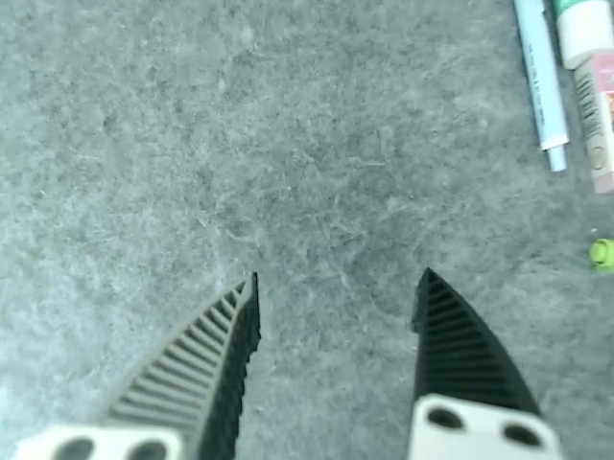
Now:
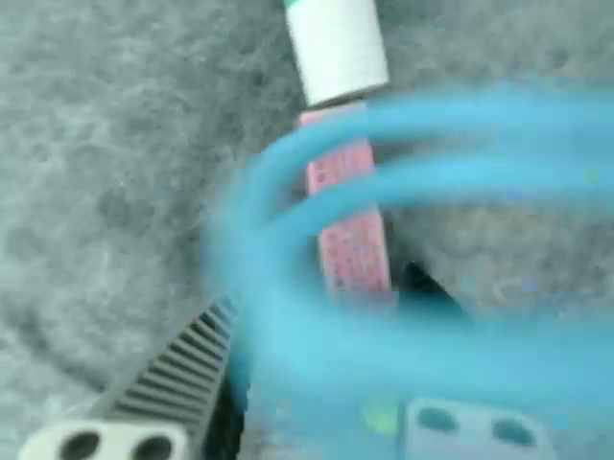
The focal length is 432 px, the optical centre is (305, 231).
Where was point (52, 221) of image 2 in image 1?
[415, 99]
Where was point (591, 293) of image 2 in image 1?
out of view
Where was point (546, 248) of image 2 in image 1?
out of view
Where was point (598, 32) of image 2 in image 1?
out of view
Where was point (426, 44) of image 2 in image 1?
out of view
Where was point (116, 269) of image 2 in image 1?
[446, 132]
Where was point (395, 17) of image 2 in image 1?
out of view
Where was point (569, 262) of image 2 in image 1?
out of view
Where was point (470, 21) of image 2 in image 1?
out of view
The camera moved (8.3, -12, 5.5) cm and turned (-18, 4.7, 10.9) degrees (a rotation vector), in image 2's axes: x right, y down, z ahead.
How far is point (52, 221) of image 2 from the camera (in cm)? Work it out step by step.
Same point in image 1: (415, 99)
Lens distortion: small
Corrected for the turn = (415, 99) rotated by (18, -4.7, -10.9) degrees = (348, -86)
Parallax in y = -86 − 221 = -307 px
Pixels from centre = -86 − 231 = -317 px
Depth = (focal length × move down − pixels from centre × move ahead) ÷ parallax = (432 × (-12) − (-317) × 5.5) ÷ (-307) = (-5184 − (-1743.5)) ÷ (-307) = -3440.5 ÷ (-307) = 11.2 cm
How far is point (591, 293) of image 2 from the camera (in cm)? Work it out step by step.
Same point in image 1: out of view, so can't triangulate
Depth by eye ≈ 12.3 cm
